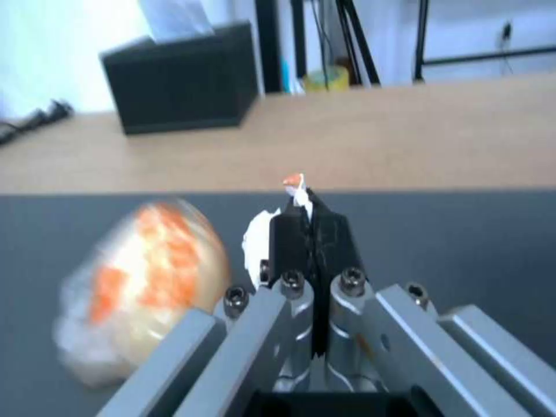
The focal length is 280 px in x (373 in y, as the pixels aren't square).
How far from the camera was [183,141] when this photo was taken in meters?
0.412

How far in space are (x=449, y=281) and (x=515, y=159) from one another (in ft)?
0.540

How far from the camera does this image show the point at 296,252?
10.9 cm

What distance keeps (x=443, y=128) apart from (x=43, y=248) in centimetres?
43.8

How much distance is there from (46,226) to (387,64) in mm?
2708

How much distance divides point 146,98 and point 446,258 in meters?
0.416

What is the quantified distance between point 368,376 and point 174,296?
0.107 meters

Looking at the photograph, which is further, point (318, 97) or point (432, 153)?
point (318, 97)

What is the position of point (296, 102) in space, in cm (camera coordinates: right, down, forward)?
(2.8, -13.1, 46.2)

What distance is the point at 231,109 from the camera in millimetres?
406

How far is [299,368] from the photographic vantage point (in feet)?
0.310

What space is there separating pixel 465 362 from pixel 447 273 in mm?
145

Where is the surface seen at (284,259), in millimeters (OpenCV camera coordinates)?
(2, 14, 106)

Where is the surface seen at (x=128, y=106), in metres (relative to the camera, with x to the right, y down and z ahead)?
(-0.235, -0.119, 0.434)

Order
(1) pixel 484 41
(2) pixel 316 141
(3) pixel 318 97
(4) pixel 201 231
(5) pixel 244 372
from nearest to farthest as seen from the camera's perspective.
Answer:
1. (5) pixel 244 372
2. (4) pixel 201 231
3. (2) pixel 316 141
4. (3) pixel 318 97
5. (1) pixel 484 41

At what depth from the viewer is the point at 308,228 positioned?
4.88 inches

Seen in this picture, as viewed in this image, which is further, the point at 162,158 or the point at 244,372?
the point at 162,158

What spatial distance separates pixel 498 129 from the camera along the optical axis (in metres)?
0.318

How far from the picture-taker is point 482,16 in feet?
7.352

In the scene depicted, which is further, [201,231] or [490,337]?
[201,231]

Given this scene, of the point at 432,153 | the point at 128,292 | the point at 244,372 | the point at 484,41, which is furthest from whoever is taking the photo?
the point at 484,41

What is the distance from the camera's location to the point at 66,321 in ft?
0.550

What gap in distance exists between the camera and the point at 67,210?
1.019ft
